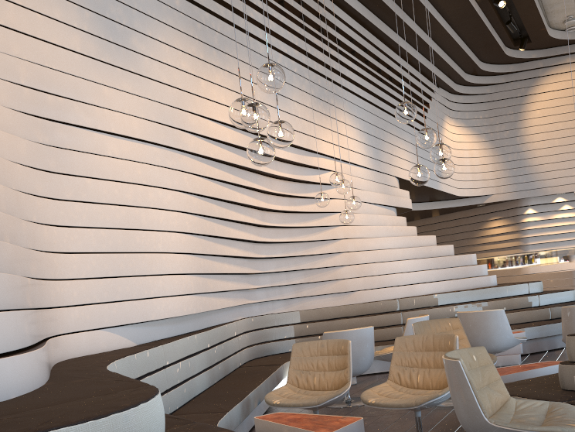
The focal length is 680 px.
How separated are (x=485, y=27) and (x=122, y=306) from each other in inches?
430

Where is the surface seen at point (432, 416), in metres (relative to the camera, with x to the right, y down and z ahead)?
(1.24, 1.71, 5.67)

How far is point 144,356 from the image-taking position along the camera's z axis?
453cm

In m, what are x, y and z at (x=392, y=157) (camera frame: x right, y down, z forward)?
(1.76, -0.96, 11.64)

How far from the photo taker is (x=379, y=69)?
11.8m

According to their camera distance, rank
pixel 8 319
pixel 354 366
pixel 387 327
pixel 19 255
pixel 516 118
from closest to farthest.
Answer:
pixel 8 319 → pixel 19 255 → pixel 354 366 → pixel 387 327 → pixel 516 118

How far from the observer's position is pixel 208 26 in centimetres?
681

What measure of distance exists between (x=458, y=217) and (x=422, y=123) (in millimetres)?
4899

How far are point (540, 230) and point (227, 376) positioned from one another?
11.9 m

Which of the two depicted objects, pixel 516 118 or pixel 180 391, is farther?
pixel 516 118

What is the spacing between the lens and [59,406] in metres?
2.22

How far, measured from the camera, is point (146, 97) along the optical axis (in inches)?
225

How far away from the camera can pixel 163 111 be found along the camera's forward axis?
589 centimetres

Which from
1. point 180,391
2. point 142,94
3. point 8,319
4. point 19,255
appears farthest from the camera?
point 142,94

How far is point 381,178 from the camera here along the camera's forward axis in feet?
36.0

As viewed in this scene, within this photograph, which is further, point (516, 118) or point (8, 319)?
point (516, 118)

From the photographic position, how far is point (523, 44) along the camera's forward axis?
15.2 metres

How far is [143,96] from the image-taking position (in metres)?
5.68

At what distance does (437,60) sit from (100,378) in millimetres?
12413

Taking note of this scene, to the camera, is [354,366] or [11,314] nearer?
[11,314]

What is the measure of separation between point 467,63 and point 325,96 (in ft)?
23.1

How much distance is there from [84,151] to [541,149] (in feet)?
44.1

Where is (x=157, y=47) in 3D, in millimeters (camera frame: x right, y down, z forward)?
(-1100, -1401, 5963)
